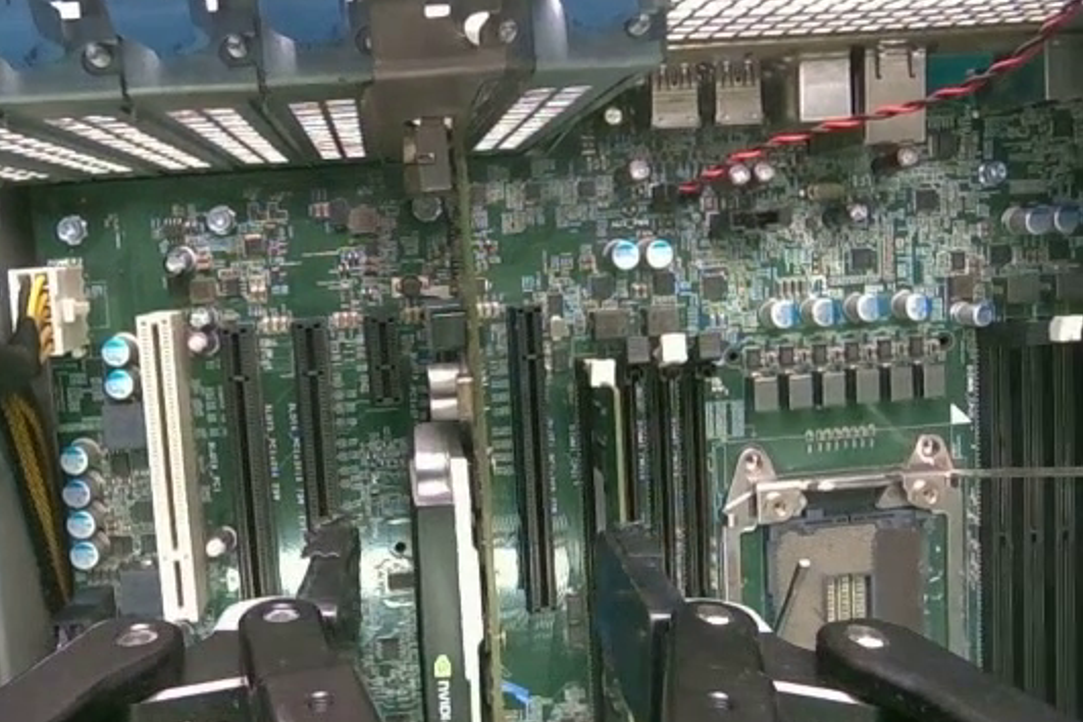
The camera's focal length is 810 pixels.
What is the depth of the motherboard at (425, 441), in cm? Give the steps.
Physical size ≈ 27.2 cm
Edges: (68, 480), (981, 382)
Size in pixels = √((981 - 68)² + (480 - 382)²) = 918 px
Depth = focal length × physical size / size in pixels = 810 × 27.2 / 918 = 24.0 cm
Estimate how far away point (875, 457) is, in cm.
24.2
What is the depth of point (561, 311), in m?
0.23
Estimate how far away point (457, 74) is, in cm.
12.3
